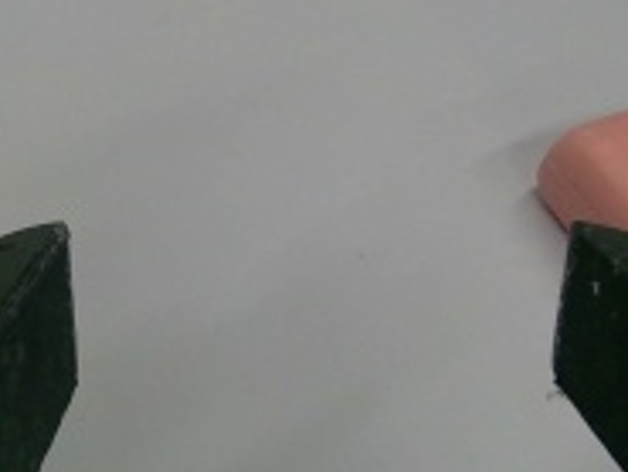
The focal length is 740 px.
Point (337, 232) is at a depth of 21.3 cm.
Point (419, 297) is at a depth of 20.5 cm.
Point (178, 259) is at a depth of 19.9 cm.
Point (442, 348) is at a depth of 19.7 cm.
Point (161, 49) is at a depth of 24.5 cm.
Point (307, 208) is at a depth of 21.6 cm.
